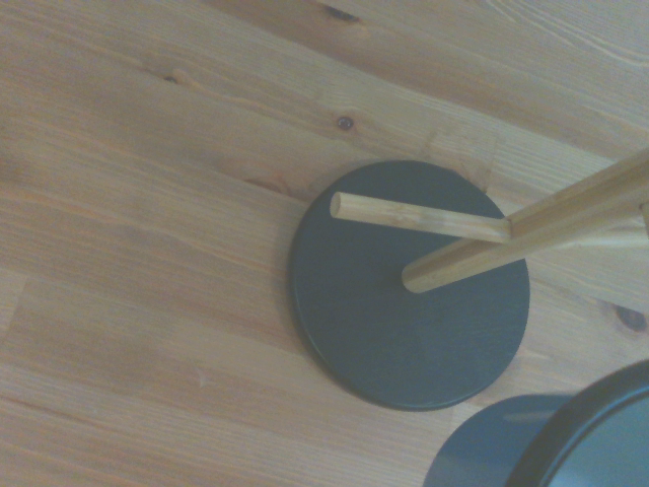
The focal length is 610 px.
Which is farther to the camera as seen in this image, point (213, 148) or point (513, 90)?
point (513, 90)

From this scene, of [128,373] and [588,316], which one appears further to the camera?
[588,316]

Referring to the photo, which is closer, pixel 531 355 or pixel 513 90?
pixel 531 355

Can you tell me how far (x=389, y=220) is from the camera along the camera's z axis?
230 millimetres

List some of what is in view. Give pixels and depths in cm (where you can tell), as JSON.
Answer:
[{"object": "wooden table", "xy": [131, 202], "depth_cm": 36.0}, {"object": "mug", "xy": [527, 451]}]

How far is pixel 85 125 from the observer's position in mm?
364

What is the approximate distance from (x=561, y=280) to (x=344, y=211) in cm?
24.9

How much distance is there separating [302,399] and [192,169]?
0.500 feet

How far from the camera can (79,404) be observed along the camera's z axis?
0.329 m

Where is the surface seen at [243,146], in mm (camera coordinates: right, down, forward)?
(-49, -65, 385)

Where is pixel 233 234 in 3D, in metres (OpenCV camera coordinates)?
(-0.053, -0.010, 0.370)

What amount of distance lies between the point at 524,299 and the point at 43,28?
33.8cm

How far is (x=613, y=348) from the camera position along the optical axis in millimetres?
413

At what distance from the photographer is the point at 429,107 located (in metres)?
0.423

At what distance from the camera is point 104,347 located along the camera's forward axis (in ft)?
1.110

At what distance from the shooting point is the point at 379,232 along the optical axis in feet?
1.233

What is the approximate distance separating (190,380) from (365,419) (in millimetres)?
105

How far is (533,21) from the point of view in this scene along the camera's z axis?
0.461 metres
